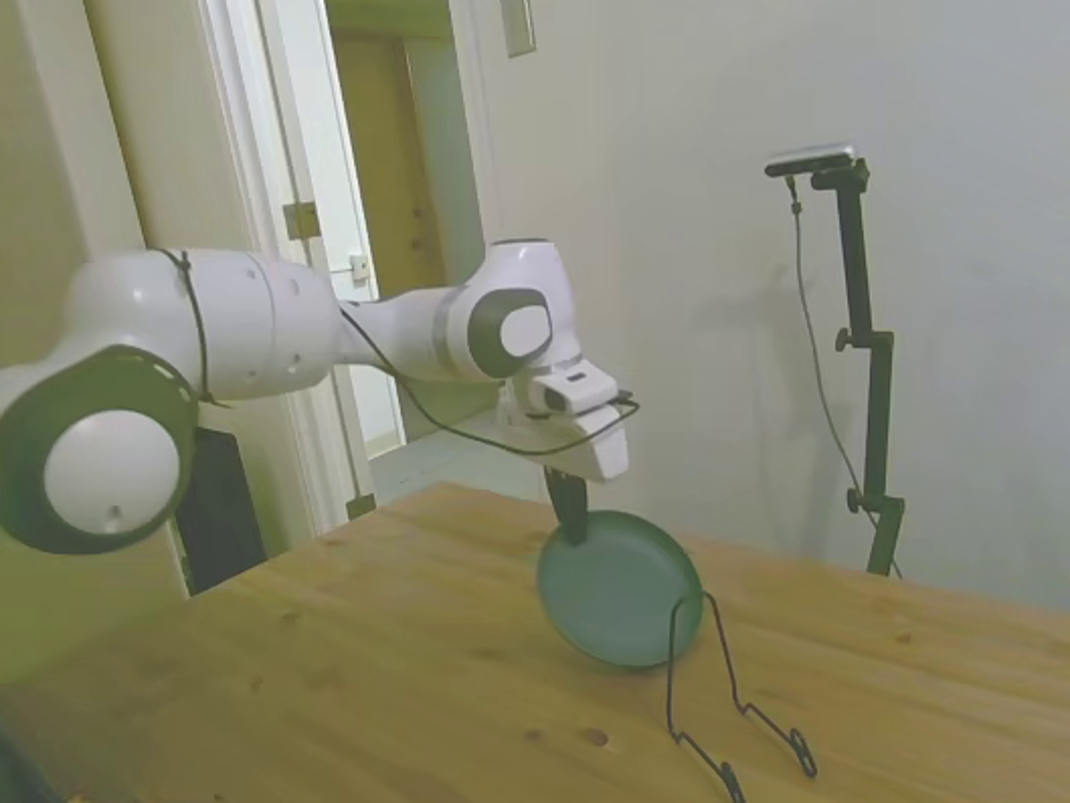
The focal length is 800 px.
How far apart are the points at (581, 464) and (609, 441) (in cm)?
4.6
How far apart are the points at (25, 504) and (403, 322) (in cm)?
42.4
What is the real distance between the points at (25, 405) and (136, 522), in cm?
8.5
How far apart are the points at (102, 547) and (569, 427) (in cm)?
48.7
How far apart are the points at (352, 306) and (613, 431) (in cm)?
28.7
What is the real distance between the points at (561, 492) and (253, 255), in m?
0.457
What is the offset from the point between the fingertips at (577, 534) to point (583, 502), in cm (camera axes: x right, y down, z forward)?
0.6, -4.1, -2.2
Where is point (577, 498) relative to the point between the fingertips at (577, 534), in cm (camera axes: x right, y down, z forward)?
-0.1, -4.6, -2.9
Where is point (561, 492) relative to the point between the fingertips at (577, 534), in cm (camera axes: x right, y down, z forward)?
-1.9, -5.2, -1.8
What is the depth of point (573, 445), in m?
0.843
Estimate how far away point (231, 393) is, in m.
0.563
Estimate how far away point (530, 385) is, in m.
0.835
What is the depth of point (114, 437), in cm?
42.9
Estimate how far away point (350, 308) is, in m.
0.761
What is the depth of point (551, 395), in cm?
82.0
